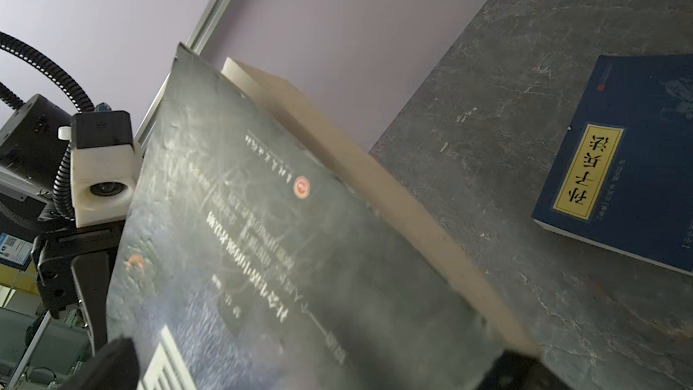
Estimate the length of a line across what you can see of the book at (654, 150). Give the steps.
Real span ≈ 18.9 cm
Edges: (620, 252), (688, 55)
Span in the image = √((688 − 620)² + (252 − 55)²) = 208 px
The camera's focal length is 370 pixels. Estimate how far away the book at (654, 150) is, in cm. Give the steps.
Depth = focal length × real span / span in the image = 370 × 18.9 / 208 = 33.6 cm
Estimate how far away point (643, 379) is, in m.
0.283
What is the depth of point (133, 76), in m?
0.676
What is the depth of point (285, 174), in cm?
10.5
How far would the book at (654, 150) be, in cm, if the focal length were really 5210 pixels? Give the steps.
Depth = focal length × real span / span in the image = 5210 × 18.9 / 208 = 473.4 cm
